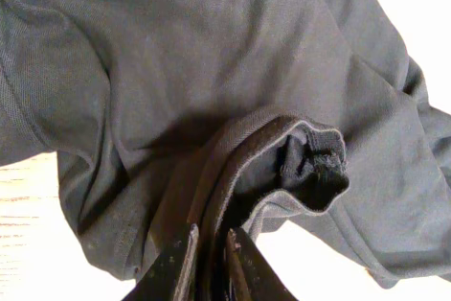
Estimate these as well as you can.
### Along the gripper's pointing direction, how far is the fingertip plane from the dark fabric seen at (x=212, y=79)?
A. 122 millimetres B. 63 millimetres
A

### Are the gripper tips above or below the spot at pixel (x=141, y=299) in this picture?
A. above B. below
A

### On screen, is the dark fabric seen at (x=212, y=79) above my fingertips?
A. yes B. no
A

